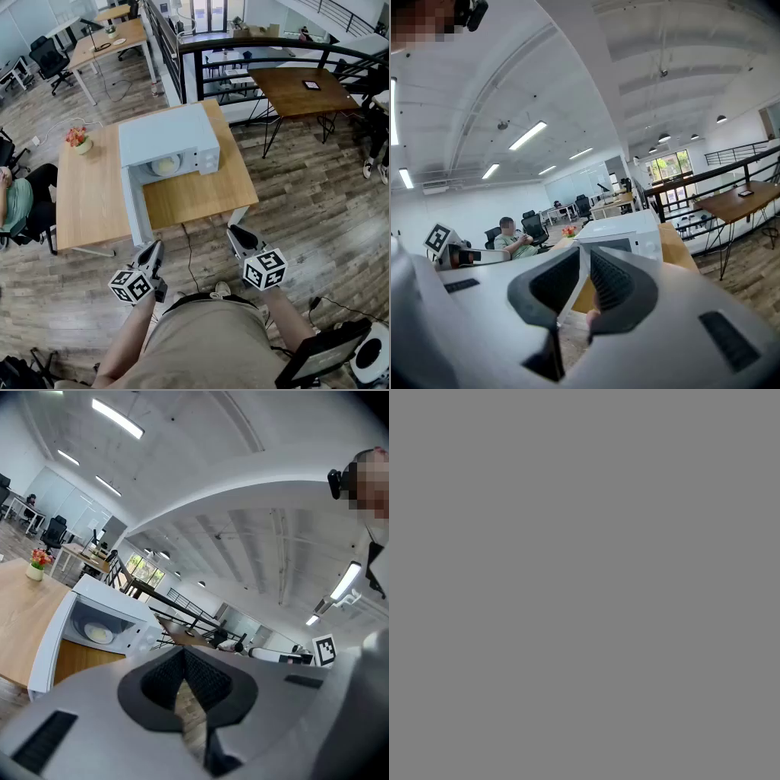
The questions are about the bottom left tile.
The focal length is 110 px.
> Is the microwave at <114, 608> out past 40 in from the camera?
no
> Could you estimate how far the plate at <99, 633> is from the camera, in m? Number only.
0.426
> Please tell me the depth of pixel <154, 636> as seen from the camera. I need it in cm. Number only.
51.9
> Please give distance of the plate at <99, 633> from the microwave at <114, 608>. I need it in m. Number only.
0.206
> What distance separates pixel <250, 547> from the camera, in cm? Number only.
334.7
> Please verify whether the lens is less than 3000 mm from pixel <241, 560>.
no
